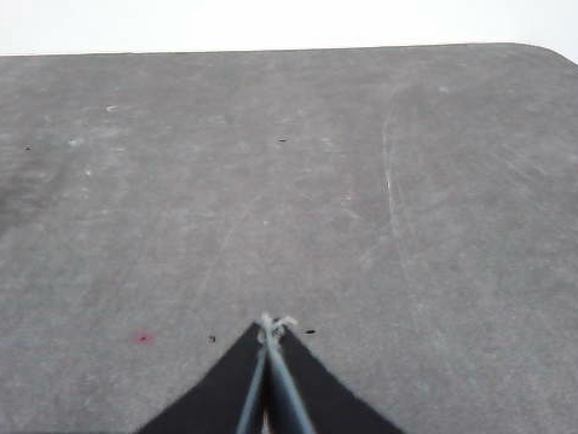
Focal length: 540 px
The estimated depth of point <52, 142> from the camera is 481 mm.
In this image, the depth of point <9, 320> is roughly 293 mm.
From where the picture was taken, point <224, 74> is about 640 mm away.
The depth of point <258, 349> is 109 mm.
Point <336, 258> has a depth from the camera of 347 mm.
